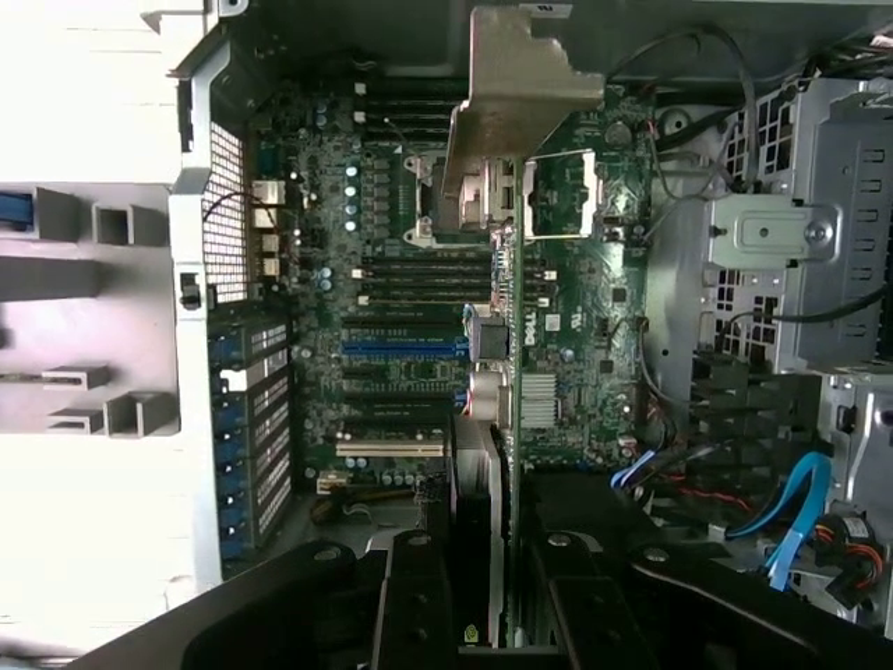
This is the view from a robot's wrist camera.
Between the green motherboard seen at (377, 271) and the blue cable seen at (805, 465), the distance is 33 cm.
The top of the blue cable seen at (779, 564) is 18 cm above the tabletop.
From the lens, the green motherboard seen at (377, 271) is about 43 cm away.
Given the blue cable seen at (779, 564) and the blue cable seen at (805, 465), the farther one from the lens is the blue cable seen at (805, 465).
